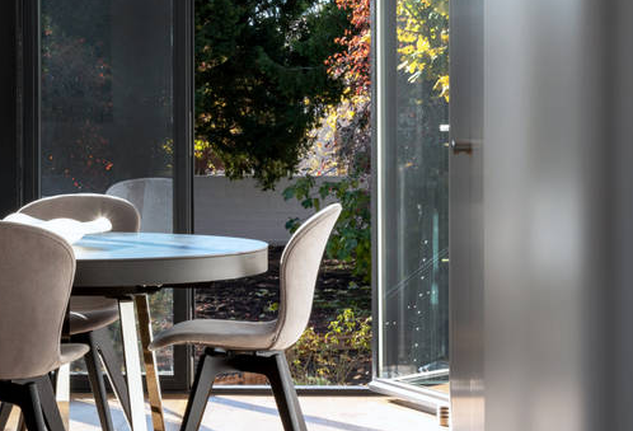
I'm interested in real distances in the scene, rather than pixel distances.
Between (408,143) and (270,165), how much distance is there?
4.73 ft

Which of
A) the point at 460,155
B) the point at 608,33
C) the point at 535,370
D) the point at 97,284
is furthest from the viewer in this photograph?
the point at 97,284

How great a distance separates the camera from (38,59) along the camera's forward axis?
16.8 ft

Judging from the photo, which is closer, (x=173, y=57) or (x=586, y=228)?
(x=586, y=228)

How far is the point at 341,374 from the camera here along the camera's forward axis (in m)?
5.87

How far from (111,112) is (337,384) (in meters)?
1.79

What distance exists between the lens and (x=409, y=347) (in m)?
5.00

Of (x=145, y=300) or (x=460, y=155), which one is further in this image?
(x=145, y=300)

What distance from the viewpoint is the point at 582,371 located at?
1.79ft

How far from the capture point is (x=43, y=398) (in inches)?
124

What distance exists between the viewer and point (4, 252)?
288cm

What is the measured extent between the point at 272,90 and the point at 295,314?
287 centimetres

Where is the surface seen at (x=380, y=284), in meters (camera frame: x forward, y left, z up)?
(5.06, -0.29, -0.31)

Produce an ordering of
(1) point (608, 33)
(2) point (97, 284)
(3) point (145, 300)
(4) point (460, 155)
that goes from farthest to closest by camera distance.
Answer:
(3) point (145, 300), (2) point (97, 284), (4) point (460, 155), (1) point (608, 33)

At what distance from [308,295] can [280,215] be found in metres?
2.85

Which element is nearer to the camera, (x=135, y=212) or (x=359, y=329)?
(x=135, y=212)

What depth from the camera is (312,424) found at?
460 centimetres

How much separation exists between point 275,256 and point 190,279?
3.52 metres

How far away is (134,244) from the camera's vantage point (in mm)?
3684

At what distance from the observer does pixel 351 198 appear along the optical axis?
558cm

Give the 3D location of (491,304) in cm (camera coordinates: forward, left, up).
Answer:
(124, -20, -10)

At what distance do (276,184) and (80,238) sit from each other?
8.00 ft

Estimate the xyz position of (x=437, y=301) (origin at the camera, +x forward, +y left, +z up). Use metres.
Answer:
(4.89, -0.54, -0.38)
